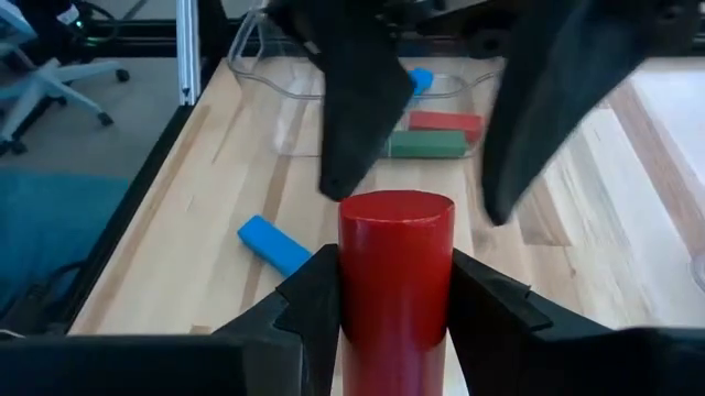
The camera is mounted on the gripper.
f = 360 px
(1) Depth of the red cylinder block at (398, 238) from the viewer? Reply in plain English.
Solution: The camera is 3.0 in from the red cylinder block at (398, 238).
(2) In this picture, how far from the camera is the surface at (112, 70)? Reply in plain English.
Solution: The depth is 76.8 in.
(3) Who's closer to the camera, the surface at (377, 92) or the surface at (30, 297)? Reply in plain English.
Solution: The surface at (377, 92), by the look of it.
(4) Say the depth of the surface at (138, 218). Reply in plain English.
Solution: Looks like 13.4 in.
